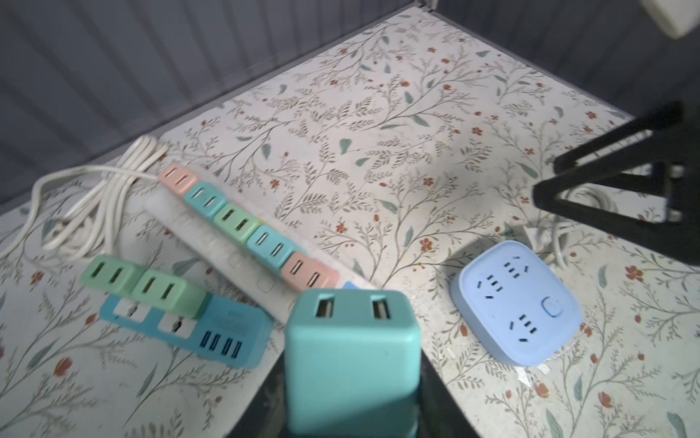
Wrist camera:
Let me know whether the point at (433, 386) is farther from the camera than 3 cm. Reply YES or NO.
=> YES
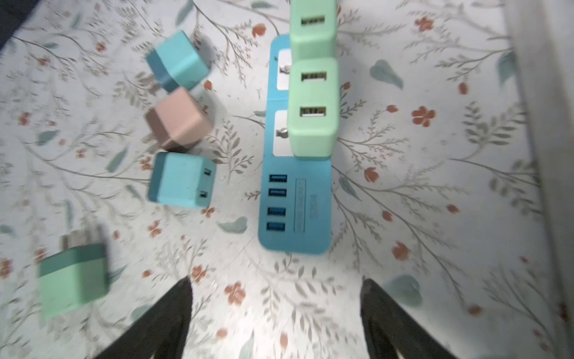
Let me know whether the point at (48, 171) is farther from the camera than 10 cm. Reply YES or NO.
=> YES
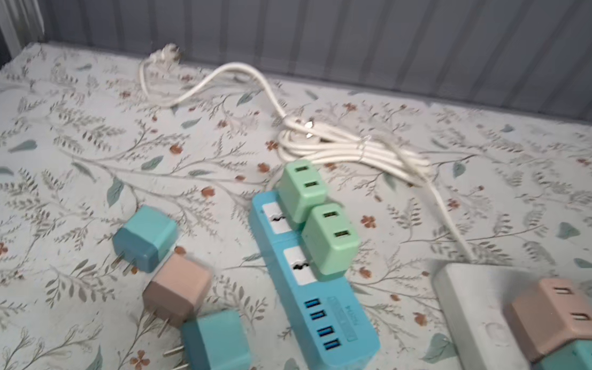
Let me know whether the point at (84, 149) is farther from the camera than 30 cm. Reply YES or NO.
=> YES
